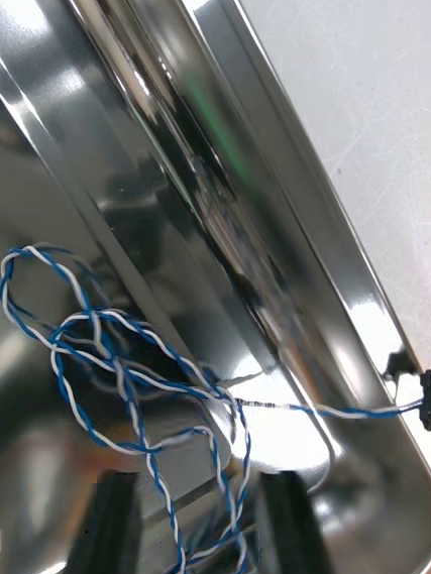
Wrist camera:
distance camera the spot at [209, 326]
That's 127 mm.
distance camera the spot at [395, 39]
That's 121 mm.
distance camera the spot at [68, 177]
That's 112 mm.
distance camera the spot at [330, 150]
That's 124 mm.
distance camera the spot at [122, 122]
That's 111 mm.
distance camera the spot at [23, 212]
That's 112 mm.
